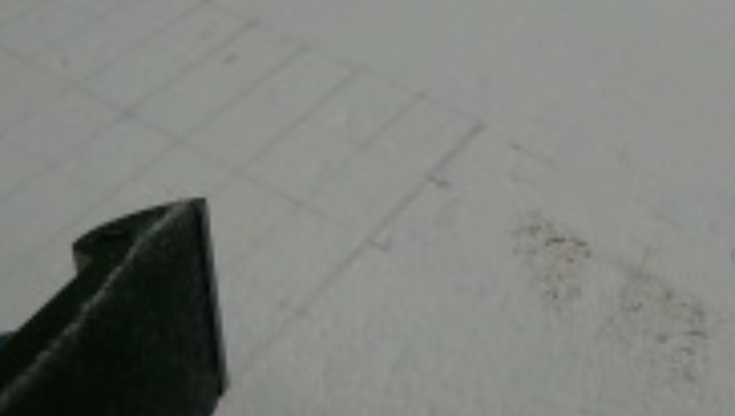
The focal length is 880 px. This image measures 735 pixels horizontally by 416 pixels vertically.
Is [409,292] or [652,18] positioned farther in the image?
[652,18]

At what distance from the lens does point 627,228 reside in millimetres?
195

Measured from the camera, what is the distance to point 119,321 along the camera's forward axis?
3.22 inches

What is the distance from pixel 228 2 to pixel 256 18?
0.012 meters

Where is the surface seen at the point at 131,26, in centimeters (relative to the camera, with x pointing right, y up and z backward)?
(-6.6, 5.2, -26.1)

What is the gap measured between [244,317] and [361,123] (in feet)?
0.209

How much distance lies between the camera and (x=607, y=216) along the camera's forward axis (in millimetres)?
198

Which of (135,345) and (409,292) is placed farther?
(409,292)

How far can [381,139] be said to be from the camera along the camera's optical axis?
22.1cm

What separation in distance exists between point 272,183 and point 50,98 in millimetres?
68

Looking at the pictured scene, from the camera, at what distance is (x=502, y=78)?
23.5cm

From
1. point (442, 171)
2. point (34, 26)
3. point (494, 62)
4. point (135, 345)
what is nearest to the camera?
point (135, 345)

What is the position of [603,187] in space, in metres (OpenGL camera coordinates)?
(0.056, 0.005, -0.204)

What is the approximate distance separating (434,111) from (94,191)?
0.275ft

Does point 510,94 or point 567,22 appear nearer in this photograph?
point 510,94

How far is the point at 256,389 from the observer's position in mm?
174

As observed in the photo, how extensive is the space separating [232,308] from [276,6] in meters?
0.111

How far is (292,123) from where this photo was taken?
22.7 cm

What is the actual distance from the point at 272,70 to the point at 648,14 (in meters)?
0.110

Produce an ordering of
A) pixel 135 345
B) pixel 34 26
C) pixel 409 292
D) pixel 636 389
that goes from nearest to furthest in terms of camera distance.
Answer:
pixel 135 345 → pixel 636 389 → pixel 409 292 → pixel 34 26

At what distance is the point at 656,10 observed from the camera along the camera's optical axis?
0.253 metres

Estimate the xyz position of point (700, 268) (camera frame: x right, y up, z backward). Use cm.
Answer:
(7.3, -1.3, -18.5)

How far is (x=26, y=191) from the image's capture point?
216 mm
